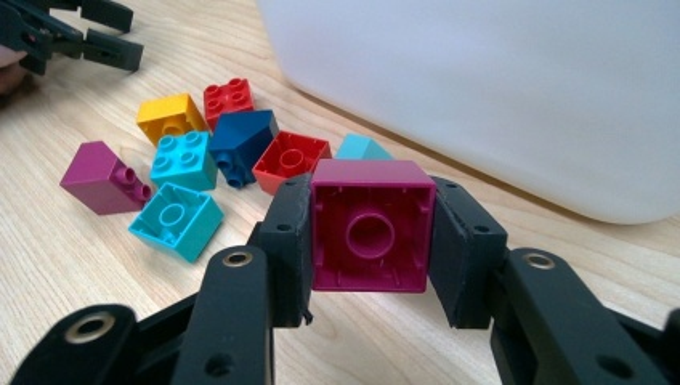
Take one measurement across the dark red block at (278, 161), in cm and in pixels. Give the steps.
Actual size ~ 3.8 cm
Edges: (255, 176), (316, 139)
Size in pixels = sqrt((316 - 255)**2 + (176 - 139)**2) = 71 px
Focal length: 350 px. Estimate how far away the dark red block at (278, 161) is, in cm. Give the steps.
Depth = focal length * actual size / size in pixels = 350 * 3.8 / 71 = 18.7 cm
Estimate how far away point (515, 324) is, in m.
0.067
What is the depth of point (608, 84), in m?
0.110
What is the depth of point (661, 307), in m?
0.141
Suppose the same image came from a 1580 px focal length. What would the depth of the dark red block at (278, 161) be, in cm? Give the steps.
Depth = focal length * actual size / size in pixels = 1580 * 3.8 / 71 = 84.6 cm
